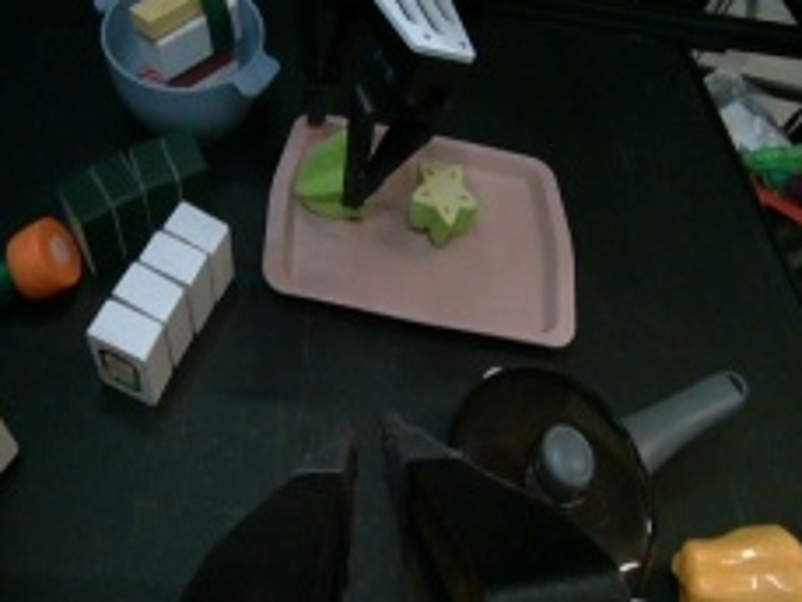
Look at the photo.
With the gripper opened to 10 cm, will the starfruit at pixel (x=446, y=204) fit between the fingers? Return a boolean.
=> True
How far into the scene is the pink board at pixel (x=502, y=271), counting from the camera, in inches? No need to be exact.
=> 15 in.
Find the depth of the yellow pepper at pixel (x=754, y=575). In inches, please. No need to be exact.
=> 10 in.
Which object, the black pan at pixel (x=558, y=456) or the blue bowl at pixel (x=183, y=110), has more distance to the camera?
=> The blue bowl.
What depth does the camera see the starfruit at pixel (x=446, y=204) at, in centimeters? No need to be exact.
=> 36 cm.
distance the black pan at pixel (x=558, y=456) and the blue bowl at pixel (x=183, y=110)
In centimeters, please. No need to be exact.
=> 29 cm.
